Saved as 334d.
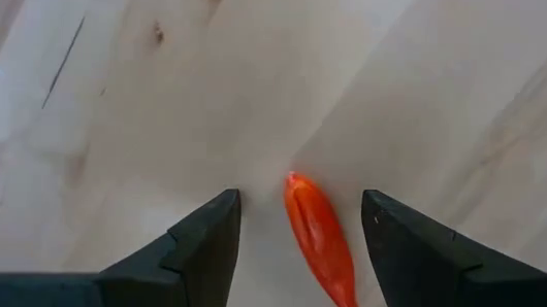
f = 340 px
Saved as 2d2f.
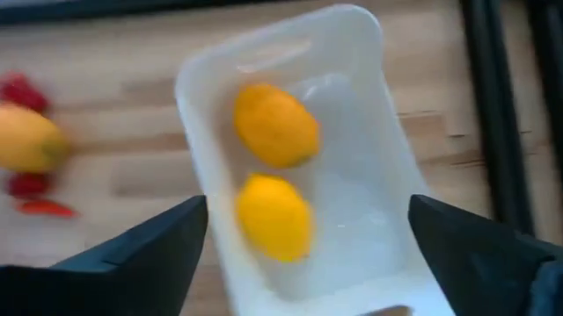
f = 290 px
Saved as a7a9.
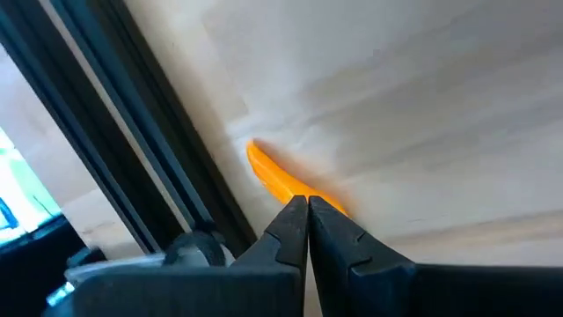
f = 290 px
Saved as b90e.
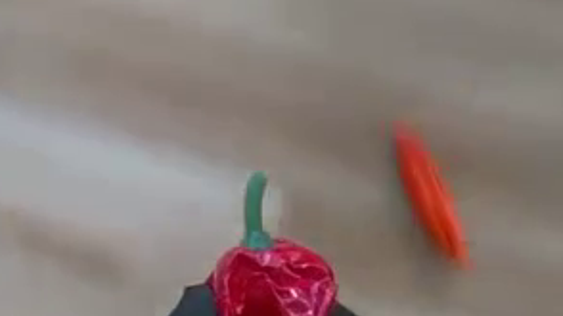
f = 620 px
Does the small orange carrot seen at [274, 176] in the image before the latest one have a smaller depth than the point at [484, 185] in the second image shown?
yes
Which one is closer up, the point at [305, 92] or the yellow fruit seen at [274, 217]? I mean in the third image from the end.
the yellow fruit seen at [274, 217]
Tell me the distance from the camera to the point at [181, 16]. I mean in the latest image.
25.6cm
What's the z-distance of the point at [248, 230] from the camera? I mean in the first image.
11.2cm
